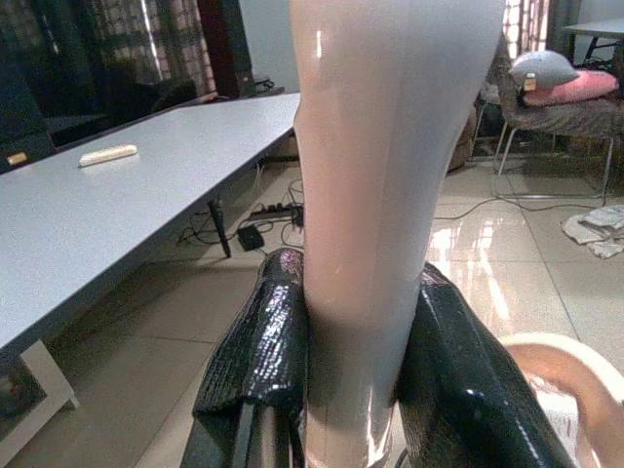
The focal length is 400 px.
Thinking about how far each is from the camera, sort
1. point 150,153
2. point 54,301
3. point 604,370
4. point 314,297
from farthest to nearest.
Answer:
point 150,153
point 604,370
point 54,301
point 314,297

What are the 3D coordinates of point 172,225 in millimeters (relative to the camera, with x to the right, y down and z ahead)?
(-182, -11, 498)

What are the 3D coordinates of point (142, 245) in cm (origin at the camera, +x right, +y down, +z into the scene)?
(-19.9, 1.2, 45.2)

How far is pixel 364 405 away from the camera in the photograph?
79 mm

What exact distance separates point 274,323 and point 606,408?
1.816ft

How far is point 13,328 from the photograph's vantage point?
13.17 inches

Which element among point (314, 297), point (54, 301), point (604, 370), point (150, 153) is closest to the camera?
point (314, 297)

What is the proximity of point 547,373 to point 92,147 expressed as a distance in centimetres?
109.0

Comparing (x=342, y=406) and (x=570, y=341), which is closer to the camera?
(x=342, y=406)

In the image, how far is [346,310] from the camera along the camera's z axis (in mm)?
65

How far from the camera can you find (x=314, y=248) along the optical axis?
0.063 m

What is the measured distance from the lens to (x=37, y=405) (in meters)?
0.951

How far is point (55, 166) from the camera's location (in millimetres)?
886

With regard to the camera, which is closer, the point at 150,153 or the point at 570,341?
the point at 570,341

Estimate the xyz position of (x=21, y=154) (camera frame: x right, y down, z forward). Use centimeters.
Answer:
(-75.0, -20.4, 100.1)

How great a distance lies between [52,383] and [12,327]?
0.805 meters

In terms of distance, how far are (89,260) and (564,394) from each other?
0.593 metres

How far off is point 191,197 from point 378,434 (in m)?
0.508

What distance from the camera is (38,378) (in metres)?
0.945

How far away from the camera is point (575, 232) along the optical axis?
1.380 meters

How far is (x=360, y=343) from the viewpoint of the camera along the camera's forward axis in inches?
2.68

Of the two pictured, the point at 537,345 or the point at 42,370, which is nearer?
the point at 537,345

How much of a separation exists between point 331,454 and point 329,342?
35 mm
